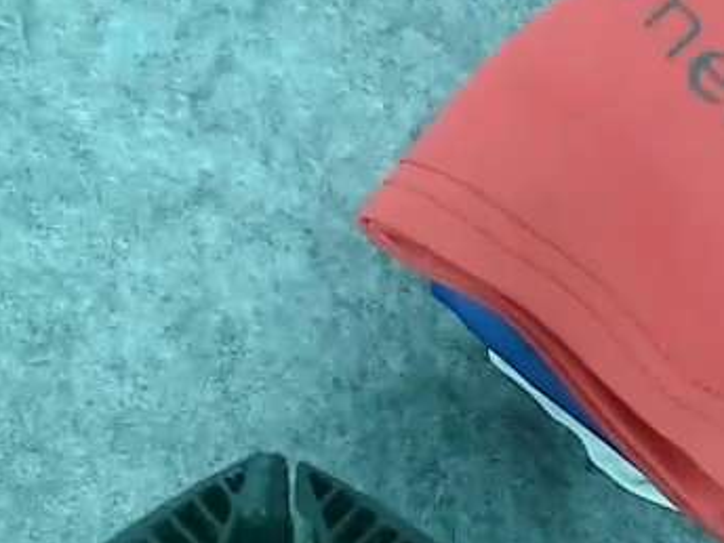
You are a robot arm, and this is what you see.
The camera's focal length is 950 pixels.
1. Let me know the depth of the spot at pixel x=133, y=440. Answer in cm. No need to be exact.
20
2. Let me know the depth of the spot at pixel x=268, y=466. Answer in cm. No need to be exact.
13
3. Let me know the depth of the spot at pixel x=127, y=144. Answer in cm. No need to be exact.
22
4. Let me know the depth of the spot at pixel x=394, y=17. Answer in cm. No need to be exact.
25
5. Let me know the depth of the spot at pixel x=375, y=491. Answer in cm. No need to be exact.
20
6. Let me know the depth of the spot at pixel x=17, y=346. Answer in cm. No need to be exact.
20
